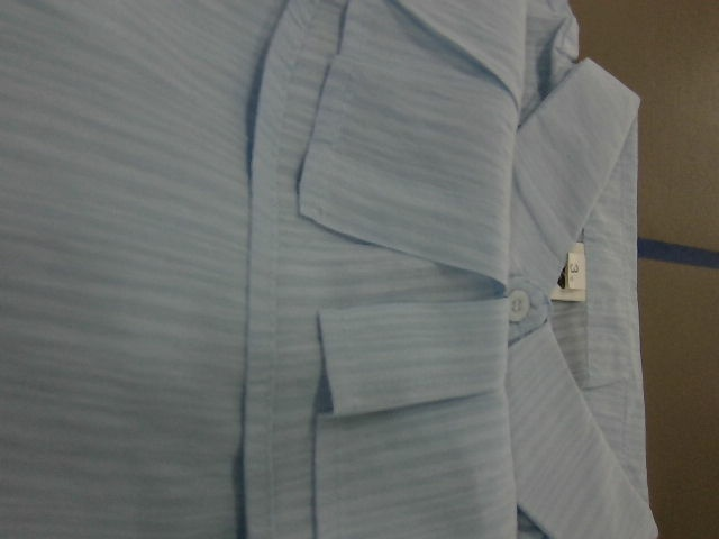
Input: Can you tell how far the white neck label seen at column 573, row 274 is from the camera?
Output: 218 mm
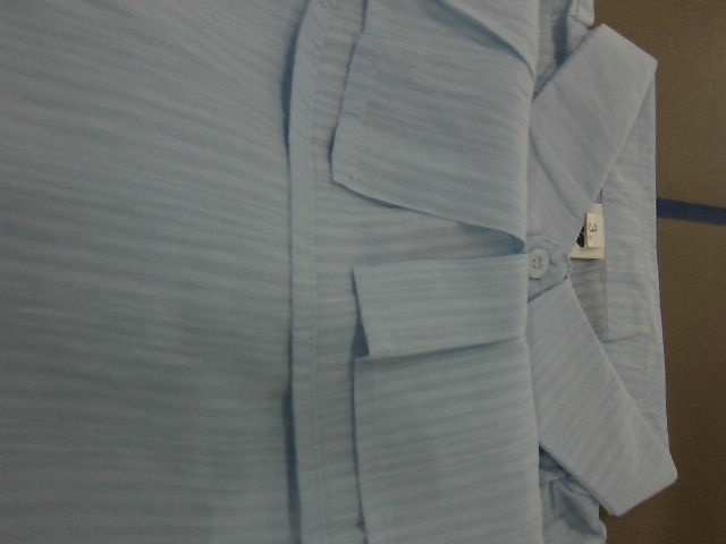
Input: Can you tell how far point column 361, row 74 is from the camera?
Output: 183 mm
